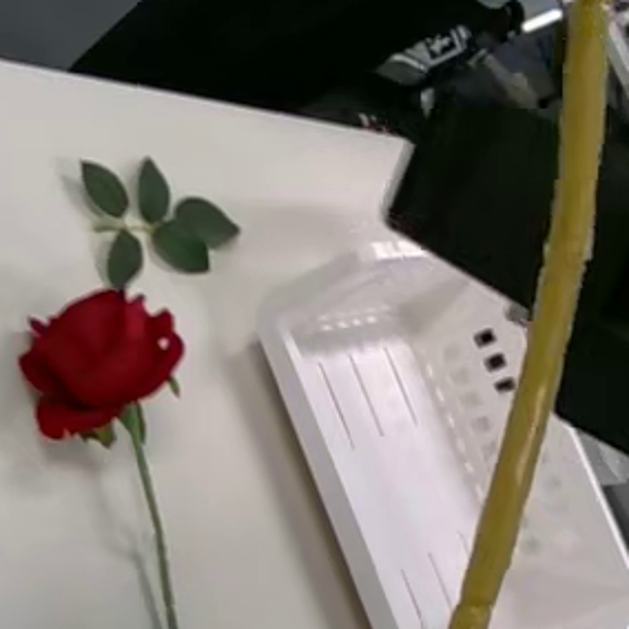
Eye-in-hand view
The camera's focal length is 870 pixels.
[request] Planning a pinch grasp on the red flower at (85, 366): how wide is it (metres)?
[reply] 0.082
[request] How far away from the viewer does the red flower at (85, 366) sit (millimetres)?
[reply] 467
